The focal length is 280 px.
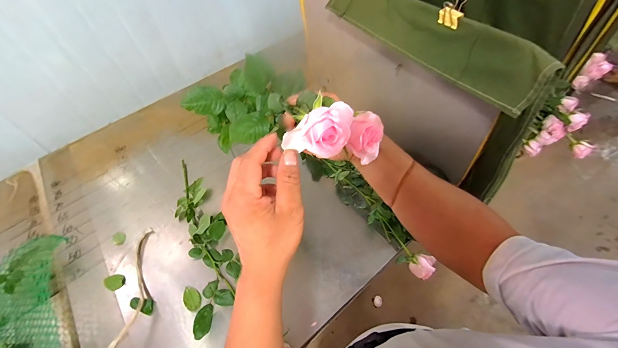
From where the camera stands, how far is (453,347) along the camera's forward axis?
29.9cm

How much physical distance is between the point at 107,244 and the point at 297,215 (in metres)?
0.671

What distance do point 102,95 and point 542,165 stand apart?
2.241 m

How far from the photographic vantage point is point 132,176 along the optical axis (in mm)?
826

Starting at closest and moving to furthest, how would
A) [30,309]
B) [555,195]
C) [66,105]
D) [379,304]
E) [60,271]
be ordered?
[30,309]
[60,271]
[66,105]
[379,304]
[555,195]

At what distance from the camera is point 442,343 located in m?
0.316

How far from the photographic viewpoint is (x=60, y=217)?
0.763 metres

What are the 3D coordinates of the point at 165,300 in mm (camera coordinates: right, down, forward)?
(-314, 277, 603)

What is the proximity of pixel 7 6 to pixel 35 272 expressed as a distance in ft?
2.463

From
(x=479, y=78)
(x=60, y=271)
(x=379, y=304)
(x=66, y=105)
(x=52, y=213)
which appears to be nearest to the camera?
(x=479, y=78)

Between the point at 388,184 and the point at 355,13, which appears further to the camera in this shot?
the point at 355,13

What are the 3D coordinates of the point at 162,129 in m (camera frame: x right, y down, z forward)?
(-0.495, -0.151, 0.930)

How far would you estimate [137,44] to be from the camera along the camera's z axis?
103.3cm

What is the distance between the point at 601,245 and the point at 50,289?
2.136 metres

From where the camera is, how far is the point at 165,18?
104.6 centimetres

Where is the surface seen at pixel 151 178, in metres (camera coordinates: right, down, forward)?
(-0.463, 0.013, 0.808)

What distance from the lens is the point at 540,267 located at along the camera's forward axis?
0.275m

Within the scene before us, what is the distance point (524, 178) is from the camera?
1573 mm

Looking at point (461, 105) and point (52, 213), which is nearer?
point (461, 105)

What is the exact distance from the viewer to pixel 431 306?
1.184 metres

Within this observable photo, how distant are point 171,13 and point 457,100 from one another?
3.518 feet

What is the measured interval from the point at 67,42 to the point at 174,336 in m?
0.982

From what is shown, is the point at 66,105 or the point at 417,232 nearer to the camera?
the point at 417,232
